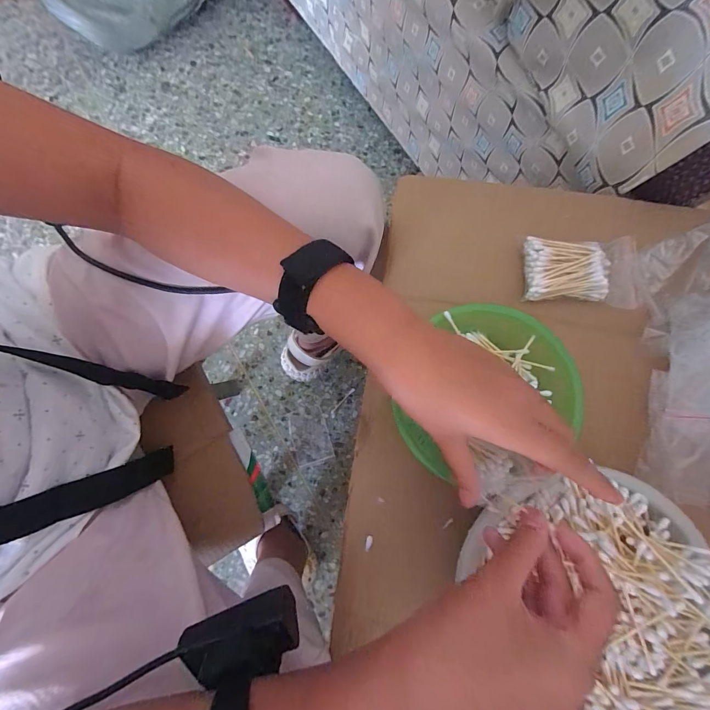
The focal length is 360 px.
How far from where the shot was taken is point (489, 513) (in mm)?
270

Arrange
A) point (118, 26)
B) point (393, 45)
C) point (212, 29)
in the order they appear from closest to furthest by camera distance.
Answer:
point (393, 45), point (118, 26), point (212, 29)

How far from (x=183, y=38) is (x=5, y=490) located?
119.9cm

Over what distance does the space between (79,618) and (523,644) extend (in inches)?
12.28

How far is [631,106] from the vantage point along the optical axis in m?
0.37

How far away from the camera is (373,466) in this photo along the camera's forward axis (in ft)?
1.14

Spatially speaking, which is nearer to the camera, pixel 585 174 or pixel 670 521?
pixel 670 521

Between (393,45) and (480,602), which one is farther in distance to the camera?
(393,45)

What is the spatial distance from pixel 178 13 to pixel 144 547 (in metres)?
1.22

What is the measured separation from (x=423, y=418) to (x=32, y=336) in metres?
0.35

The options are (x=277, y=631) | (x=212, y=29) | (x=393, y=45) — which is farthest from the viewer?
(x=212, y=29)

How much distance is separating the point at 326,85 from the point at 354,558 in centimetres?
109.6

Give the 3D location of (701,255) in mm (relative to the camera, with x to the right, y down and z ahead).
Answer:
(362, -104, 374)

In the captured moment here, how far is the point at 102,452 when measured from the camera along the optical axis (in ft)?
1.15

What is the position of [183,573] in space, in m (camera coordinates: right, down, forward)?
(-0.152, 0.194, 0.318)

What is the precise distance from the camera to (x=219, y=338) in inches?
14.81

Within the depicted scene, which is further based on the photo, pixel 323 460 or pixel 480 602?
pixel 323 460

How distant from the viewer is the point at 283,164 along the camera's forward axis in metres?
0.28

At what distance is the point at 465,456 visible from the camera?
0.23 meters

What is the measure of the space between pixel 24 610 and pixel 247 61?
1200 millimetres

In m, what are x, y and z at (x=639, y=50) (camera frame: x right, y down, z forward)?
(0.277, -0.297, 0.348)

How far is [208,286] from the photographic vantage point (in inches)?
12.29

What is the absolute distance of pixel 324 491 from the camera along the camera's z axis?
0.77 m
